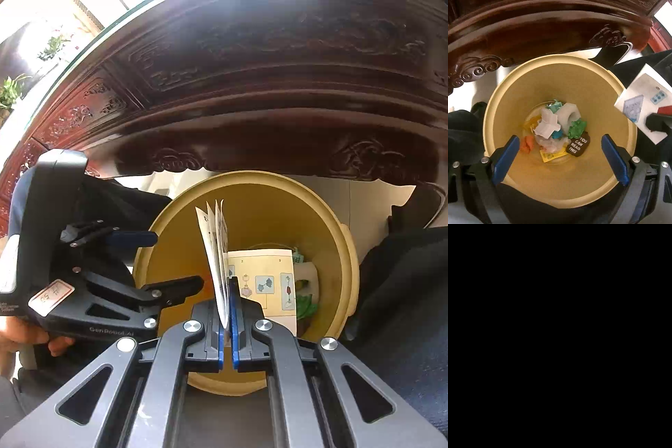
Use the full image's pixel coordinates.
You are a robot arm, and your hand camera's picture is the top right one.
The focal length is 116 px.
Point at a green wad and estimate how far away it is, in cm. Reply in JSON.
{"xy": [576, 128], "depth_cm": 37.9}
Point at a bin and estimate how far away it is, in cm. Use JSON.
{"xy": [504, 100], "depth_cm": 18.4}
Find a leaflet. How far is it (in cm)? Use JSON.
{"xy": [648, 107], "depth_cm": 8.6}
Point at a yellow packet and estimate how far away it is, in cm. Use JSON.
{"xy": [551, 155], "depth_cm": 37.1}
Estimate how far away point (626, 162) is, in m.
0.066
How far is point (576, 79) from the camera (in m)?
0.274
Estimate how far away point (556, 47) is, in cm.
19.8
